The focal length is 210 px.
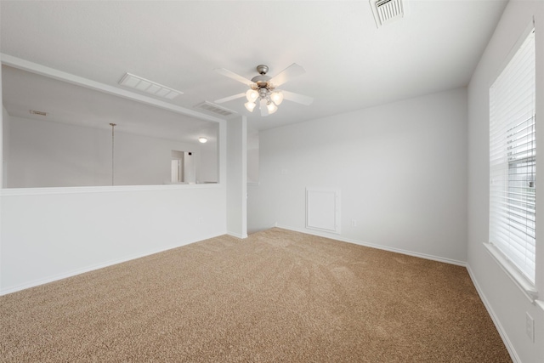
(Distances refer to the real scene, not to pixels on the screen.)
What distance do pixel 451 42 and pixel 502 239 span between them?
1727 mm

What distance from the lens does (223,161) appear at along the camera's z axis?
167 inches

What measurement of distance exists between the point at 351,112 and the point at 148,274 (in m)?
3.96

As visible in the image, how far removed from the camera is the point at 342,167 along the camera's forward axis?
384 centimetres

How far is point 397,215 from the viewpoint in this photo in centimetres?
328

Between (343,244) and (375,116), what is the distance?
224 centimetres

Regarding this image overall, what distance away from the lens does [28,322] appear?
66.2 inches

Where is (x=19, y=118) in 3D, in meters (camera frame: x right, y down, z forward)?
(-4.98, -1.24, 4.09)

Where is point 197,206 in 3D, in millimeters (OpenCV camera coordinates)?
(-1390, 461, 3865)

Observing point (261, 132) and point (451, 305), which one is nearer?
point (451, 305)

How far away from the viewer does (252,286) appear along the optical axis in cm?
222

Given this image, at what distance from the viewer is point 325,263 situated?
2.81 metres

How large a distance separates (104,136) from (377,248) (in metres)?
6.65

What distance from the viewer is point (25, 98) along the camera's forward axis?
123 inches

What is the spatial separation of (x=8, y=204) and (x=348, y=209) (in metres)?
4.44

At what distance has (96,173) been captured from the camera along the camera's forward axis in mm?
5148

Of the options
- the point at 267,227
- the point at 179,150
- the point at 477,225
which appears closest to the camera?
the point at 477,225

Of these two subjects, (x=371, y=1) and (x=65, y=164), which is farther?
(x=65, y=164)

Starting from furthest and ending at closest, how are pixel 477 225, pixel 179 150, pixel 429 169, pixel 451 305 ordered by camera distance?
1. pixel 179 150
2. pixel 429 169
3. pixel 477 225
4. pixel 451 305

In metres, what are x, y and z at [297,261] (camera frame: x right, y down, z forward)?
(0.35, 1.12, 2.90)

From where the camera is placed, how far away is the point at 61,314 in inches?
70.3

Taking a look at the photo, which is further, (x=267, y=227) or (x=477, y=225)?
(x=267, y=227)

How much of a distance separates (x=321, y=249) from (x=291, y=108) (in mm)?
2428
